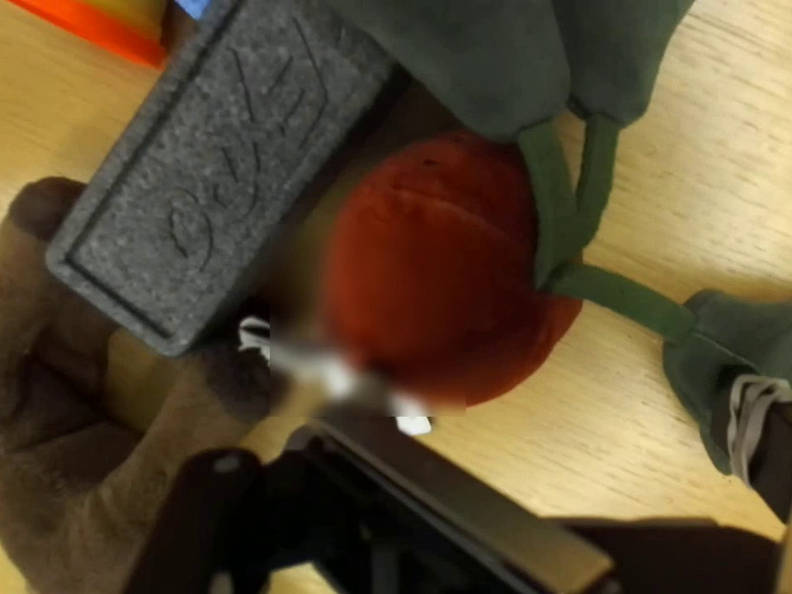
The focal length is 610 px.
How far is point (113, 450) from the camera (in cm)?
21.5
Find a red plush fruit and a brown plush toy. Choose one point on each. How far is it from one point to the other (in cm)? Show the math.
Red plush fruit: pixel (439, 271), depth ≈ 14.2 cm
Brown plush toy: pixel (1, 412), depth ≈ 19.8 cm
Difference in the image plane ≈ 15.0 cm
Depth difference = 19.8 - 14.2 = 5.6 cm
Total distance = √(difference in the image plane² + depth difference²) = √(15.0² + 5.6²) = 16.0 cm
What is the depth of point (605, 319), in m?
0.218
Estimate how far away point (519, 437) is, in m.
0.234
